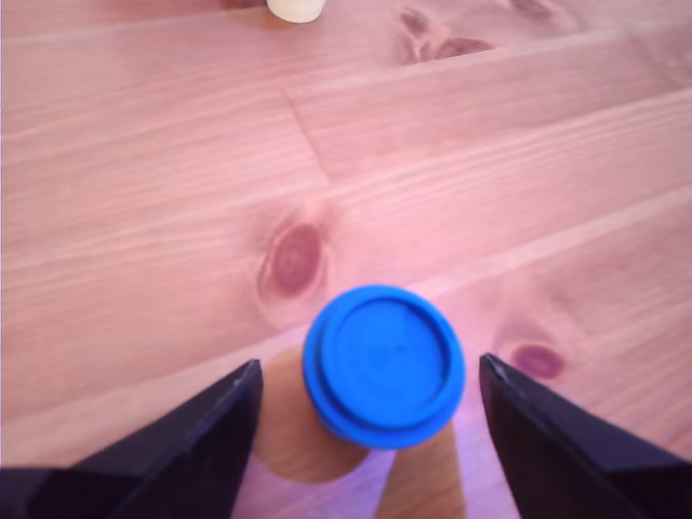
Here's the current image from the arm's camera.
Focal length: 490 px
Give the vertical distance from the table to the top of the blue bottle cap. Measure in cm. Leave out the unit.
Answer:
4.2
